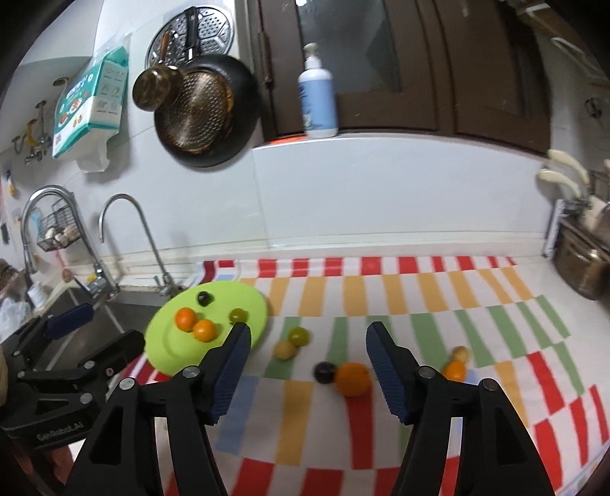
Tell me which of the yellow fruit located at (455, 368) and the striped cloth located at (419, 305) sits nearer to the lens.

the yellow fruit

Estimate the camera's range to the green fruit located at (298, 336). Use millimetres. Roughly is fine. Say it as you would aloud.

three hundred three millimetres

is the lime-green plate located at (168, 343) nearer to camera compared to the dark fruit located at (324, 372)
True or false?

false

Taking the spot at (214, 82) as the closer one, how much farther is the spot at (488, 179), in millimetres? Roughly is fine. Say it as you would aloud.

seventy-five millimetres

